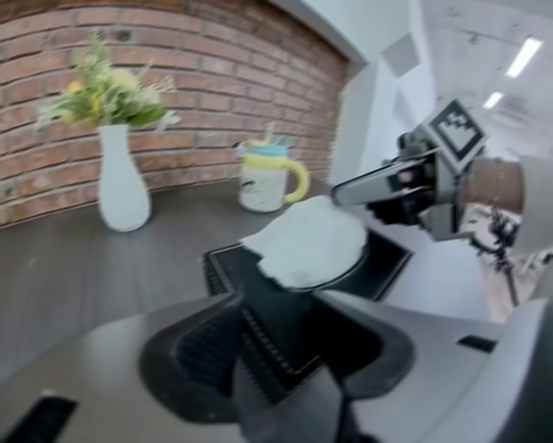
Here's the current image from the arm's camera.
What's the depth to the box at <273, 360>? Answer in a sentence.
The picture puts the box at <273, 360> at a depth of 8.5 cm.
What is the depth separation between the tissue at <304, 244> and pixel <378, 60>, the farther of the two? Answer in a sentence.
The front-to-back separation from the tissue at <304, 244> back to pixel <378, 60> is 50.3 cm.
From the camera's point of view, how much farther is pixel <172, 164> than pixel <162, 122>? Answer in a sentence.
Relative to pixel <162, 122>, pixel <172, 164> is further back by 19.2 cm.
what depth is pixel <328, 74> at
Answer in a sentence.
Measured from the camera, pixel <328, 74> is 72.4 cm away.
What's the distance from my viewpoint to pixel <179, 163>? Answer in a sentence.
The depth of pixel <179, 163> is 49.3 cm.
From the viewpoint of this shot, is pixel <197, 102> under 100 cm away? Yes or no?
Yes
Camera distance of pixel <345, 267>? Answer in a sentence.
The distance between the lens and pixel <345, 267> is 15.2 cm.
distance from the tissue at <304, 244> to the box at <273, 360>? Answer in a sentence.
The segment joining the tissue at <304, 244> and the box at <273, 360> has a length of 9.3 cm.
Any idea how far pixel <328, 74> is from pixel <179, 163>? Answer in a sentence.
The distance separating pixel <328, 74> and pixel <179, 163> is roughly 85.8 cm.
